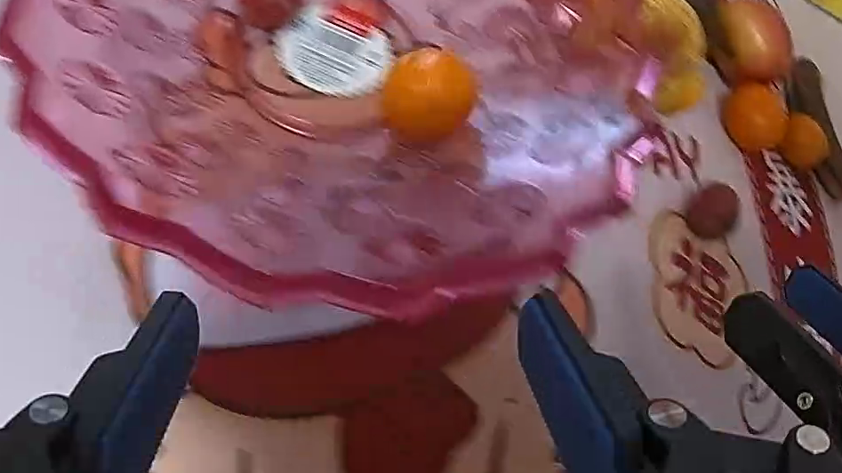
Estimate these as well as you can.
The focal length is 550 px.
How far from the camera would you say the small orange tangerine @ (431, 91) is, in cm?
22.1
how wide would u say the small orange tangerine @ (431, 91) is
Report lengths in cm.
3.8
